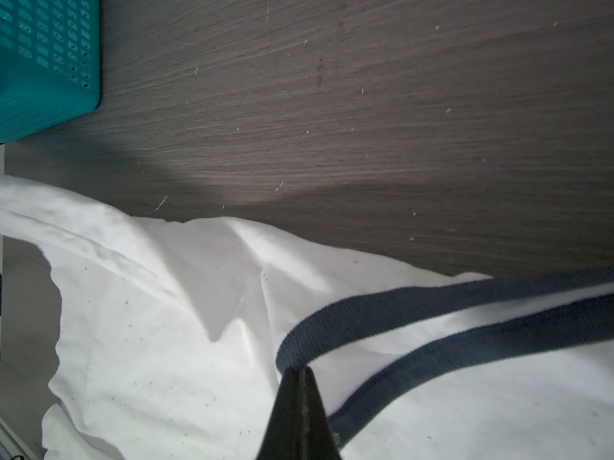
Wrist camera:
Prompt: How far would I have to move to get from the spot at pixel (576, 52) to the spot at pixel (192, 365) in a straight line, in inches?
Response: Approximately 12.9 inches.

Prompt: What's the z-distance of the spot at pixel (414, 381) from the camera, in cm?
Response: Somewhere near 15.2 centimetres.

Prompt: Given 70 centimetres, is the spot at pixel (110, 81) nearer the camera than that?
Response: yes

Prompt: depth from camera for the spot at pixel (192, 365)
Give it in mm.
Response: Roughly 238 millimetres from the viewpoint.

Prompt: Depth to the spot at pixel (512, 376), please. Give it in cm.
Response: Close to 13.4 centimetres.

